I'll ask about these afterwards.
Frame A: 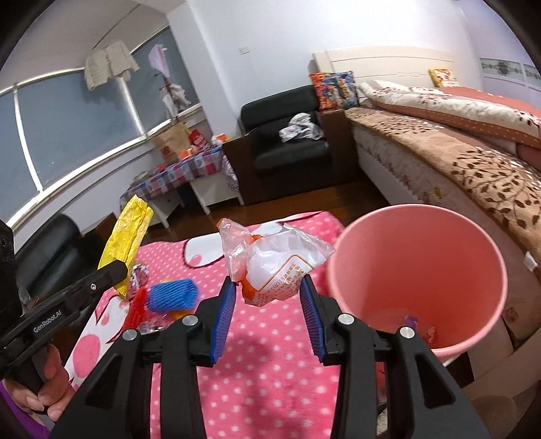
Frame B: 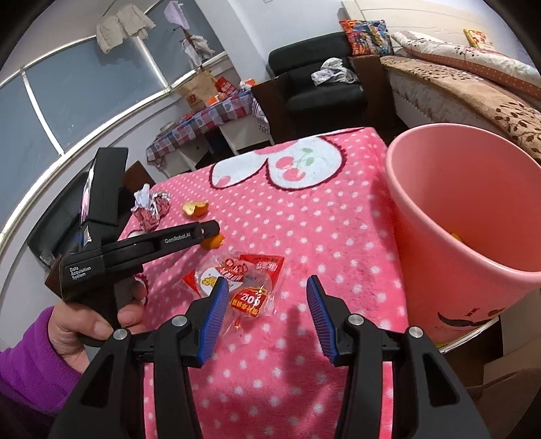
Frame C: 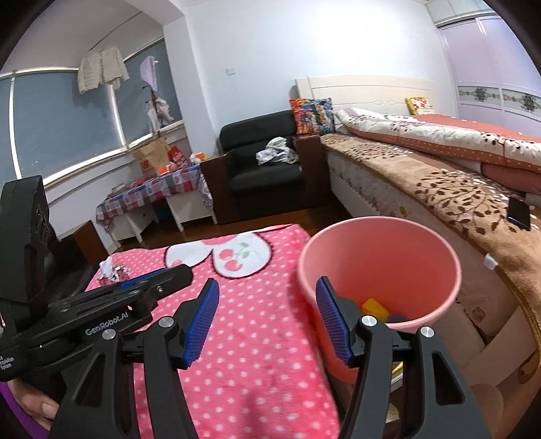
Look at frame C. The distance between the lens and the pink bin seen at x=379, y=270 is 34 cm.
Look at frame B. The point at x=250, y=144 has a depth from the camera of 165 cm.
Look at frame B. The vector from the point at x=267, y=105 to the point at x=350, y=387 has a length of 152 cm.
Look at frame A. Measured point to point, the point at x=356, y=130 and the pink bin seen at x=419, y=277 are 117 cm apart.
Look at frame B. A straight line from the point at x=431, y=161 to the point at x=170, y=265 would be 36 cm long.
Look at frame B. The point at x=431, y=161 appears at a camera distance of 19 cm.
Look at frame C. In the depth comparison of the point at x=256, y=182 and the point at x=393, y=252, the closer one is the point at x=393, y=252.
